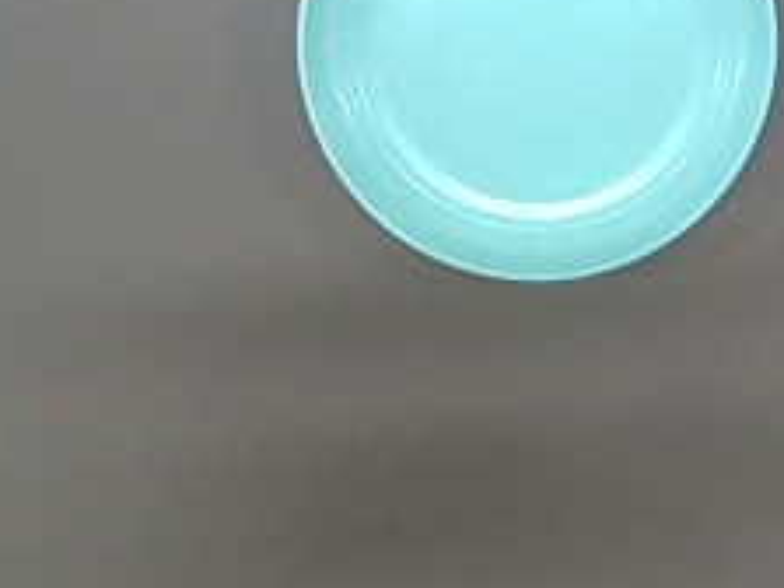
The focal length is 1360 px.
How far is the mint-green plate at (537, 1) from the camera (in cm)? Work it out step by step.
Physical size ≈ 19.6 cm
Opposite edges: (299, 42), (775, 42)
Size in pixels = 775 - 299 = 476 px
Distance = focal length * physical size / size in pixels = 1360 * 19.6 / 476 = 56.0 cm
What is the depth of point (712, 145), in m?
0.572
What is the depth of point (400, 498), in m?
0.611
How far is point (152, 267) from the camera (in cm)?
59.5
